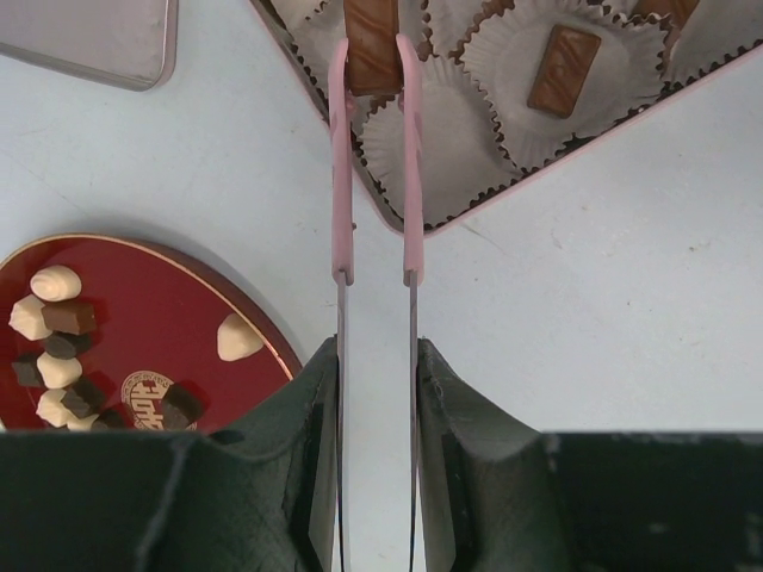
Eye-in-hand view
- the red plate at (160, 303) or the chocolate at (570, 48) nearer camera: chocolate
- true width of the chocolate at (570, 48) (inches): 0.8
